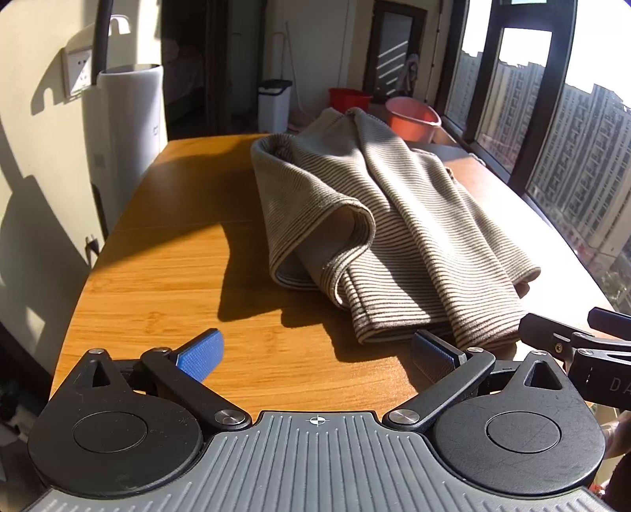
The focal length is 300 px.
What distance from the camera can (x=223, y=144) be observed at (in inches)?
17.63

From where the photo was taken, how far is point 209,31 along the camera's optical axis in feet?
3.75

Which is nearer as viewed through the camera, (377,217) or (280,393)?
(280,393)

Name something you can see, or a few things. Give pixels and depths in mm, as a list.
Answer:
- white bin (275, 104): 1789 mm
- wooden table (165, 275): 232 mm

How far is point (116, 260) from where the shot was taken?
0.783 feet

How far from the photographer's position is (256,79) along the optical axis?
206.2 cm

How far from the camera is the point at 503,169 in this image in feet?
4.50

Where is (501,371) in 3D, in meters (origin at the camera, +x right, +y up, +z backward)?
(0.064, -0.037, -0.082)

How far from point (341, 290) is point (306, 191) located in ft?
0.29

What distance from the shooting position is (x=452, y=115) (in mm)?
2066

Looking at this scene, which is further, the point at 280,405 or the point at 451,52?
the point at 451,52

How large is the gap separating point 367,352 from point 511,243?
0.726 feet

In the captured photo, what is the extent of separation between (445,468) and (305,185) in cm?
24.0

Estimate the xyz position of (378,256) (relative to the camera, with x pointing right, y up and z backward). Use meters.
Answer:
(0.053, 0.005, -0.248)

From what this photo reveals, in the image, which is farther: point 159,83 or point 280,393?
point 159,83

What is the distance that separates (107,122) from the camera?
32.4cm

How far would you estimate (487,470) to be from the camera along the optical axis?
1.53 inches

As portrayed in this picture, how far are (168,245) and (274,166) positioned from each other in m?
0.14
